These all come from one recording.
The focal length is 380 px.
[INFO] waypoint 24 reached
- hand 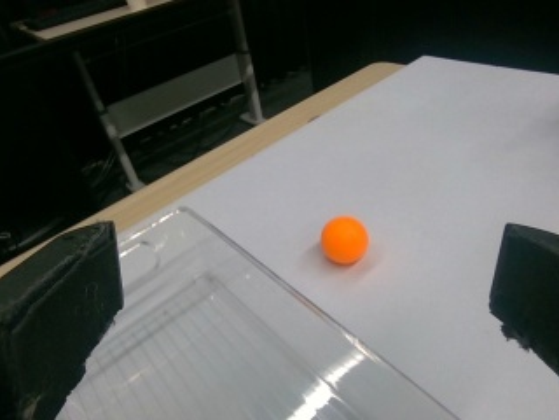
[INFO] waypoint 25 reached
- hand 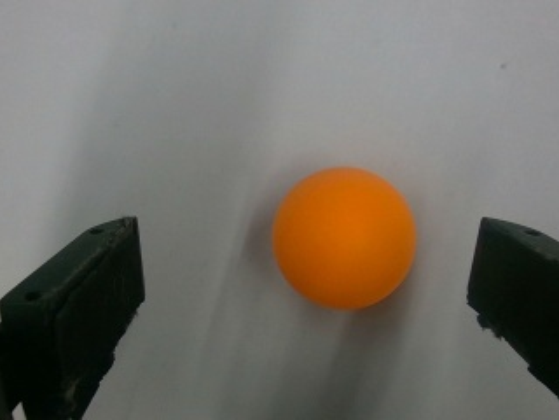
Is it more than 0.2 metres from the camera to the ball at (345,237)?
No.
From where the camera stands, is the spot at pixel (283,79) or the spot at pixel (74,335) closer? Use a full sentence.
Comparing how far the spot at pixel (283,79) and the spot at pixel (74,335) are from the camera, the nearer is the spot at pixel (74,335).
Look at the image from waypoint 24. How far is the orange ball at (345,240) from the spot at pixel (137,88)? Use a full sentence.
The distance of the orange ball at (345,240) from the spot at pixel (137,88) is about 1.80 metres.
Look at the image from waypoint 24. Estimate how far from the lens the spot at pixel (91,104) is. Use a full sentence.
From where the picture was taken, the spot at pixel (91,104) is about 1.52 metres away.
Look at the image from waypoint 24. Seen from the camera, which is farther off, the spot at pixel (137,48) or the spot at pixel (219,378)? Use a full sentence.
Of the spot at pixel (137,48) and the spot at pixel (219,378), the one farther from the camera is the spot at pixel (137,48).
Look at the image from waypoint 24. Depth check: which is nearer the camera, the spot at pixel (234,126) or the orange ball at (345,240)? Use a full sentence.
When the spot at pixel (234,126) and the orange ball at (345,240) are compared by distance to the camera, the closer is the orange ball at (345,240).
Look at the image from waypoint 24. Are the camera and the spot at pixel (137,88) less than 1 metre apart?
No.
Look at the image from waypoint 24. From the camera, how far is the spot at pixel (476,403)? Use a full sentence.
Judging by eye, the spot at pixel (476,403) is 0.24 metres from the camera.
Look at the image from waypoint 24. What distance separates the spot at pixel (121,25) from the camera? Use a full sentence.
The camera is separated from the spot at pixel (121,25) by 1.00 metres.
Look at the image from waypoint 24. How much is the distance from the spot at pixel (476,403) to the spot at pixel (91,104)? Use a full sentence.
Measured in 3D, the distance from the spot at pixel (476,403) to the spot at pixel (91,104) is 1.65 metres.
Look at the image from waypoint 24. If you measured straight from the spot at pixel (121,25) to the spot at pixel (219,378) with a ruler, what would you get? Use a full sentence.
As the crow flies, the spot at pixel (121,25) to the spot at pixel (219,378) is 1.03 metres.
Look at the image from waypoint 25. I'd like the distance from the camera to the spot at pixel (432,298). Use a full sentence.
The distance between the camera and the spot at pixel (432,298) comes out to 0.13 metres.
